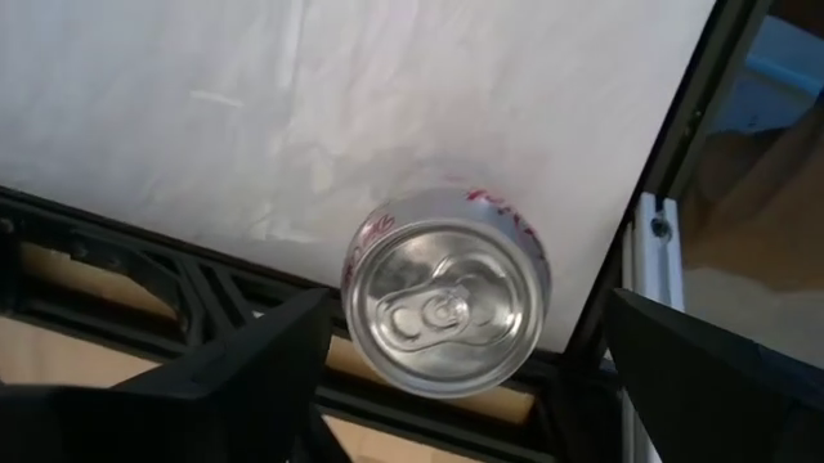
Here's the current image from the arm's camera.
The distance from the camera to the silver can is 5 inches.
